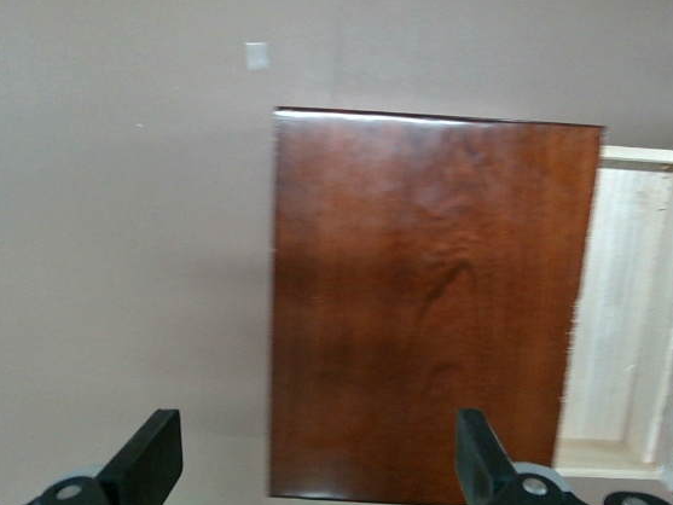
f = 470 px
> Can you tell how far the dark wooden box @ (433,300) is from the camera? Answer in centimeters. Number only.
38.6
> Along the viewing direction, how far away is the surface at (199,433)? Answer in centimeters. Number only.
65.3
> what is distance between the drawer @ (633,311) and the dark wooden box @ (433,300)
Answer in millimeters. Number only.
247
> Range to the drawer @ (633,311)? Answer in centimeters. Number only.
47.6
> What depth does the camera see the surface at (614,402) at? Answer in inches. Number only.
19.6
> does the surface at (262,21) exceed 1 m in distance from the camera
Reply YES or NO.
NO.
